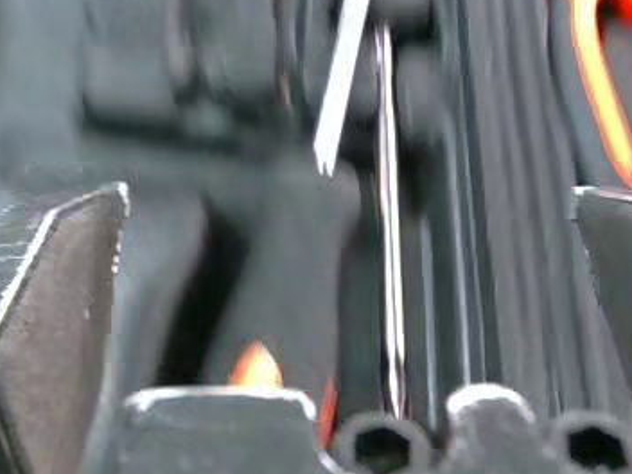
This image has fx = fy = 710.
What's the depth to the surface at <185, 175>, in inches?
6.1 in
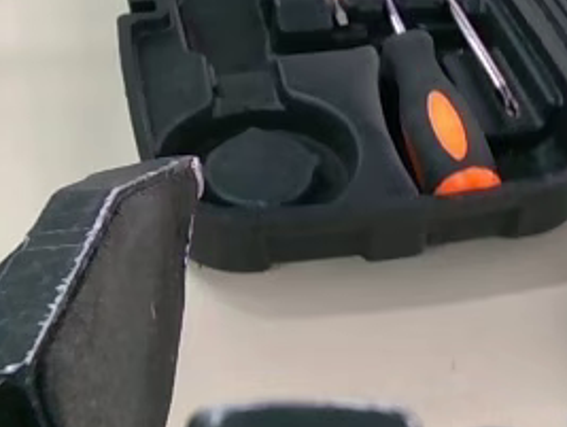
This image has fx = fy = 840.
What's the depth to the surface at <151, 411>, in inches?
3.3 in
